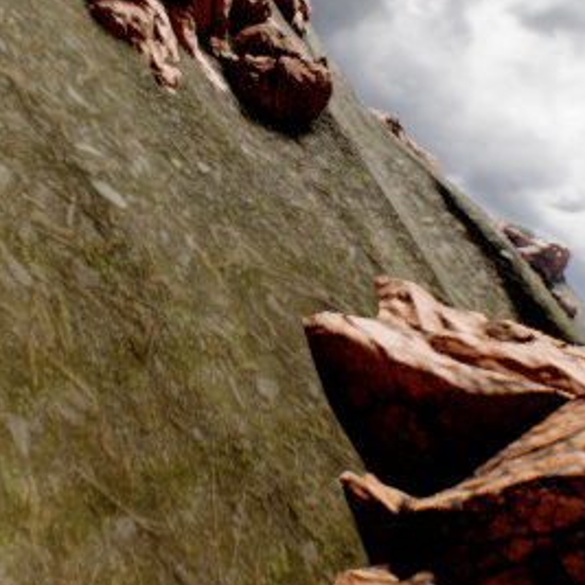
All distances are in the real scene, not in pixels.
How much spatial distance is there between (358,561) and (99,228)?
497 inches

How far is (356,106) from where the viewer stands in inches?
2775

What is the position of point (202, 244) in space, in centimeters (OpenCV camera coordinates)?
(-368, -205, 2779)

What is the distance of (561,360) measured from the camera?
31941 millimetres

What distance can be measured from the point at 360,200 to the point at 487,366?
1473 cm

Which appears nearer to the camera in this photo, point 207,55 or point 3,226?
point 3,226

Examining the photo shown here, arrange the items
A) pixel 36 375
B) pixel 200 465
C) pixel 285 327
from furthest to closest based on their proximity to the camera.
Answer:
1. pixel 285 327
2. pixel 200 465
3. pixel 36 375

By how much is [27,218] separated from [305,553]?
1235 cm

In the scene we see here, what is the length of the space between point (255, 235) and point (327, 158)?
13692 millimetres

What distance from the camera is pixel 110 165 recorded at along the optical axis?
82.5 ft

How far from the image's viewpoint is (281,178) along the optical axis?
122 ft

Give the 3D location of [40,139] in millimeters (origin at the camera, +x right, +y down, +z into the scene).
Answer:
(-8489, -5147, 22162)

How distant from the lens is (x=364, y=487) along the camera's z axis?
24.6 meters

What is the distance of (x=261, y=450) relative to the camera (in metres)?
22.6

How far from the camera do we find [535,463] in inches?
897

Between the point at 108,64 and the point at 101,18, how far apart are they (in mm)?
3672

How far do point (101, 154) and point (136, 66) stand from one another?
9871mm

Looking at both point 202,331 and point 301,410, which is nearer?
point 202,331

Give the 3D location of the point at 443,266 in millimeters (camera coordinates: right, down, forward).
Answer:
(11774, -2649, 58914)

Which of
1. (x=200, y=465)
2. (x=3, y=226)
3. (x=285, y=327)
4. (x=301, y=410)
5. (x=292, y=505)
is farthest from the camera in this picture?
(x=285, y=327)

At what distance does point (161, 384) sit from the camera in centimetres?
2087

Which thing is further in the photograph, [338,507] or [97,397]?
[338,507]

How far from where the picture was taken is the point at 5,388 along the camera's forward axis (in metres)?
16.3
